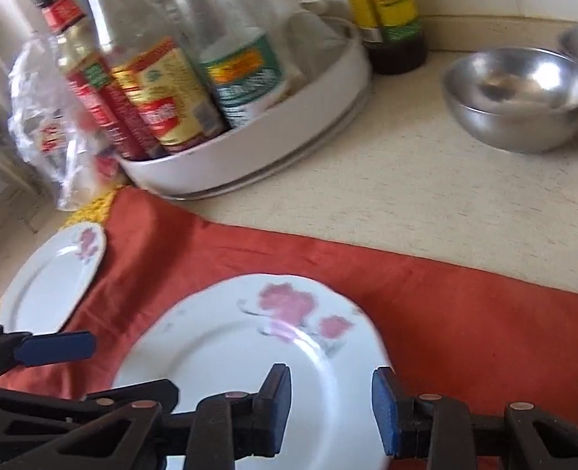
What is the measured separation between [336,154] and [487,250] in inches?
6.74

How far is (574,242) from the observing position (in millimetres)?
213

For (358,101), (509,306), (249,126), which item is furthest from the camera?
(358,101)

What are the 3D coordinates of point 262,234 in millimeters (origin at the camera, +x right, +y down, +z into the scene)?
(-21, -1, 325)

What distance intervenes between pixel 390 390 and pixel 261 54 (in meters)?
0.286

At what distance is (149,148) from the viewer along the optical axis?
394 mm

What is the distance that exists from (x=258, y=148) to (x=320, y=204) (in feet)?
0.253

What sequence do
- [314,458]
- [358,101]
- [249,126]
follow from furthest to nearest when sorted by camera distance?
[358,101] → [249,126] → [314,458]

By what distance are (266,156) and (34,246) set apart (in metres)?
0.392

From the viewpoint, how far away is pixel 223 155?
0.354 m

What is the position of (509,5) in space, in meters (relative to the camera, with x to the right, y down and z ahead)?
(0.227, -0.255, 0.362)

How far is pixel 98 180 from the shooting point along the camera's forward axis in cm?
41.4

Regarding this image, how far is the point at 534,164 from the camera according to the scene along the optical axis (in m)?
0.269

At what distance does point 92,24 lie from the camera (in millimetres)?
318

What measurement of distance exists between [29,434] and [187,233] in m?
0.247

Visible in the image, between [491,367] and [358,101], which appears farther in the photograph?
[358,101]

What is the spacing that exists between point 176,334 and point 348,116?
0.833ft

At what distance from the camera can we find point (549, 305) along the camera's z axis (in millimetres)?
188

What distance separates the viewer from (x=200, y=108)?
1.142 ft

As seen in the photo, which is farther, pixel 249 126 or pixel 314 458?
pixel 249 126

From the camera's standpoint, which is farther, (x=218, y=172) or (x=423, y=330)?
(x=218, y=172)

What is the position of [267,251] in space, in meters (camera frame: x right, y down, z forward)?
(-0.016, 0.012, 0.310)

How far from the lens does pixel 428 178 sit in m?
0.301
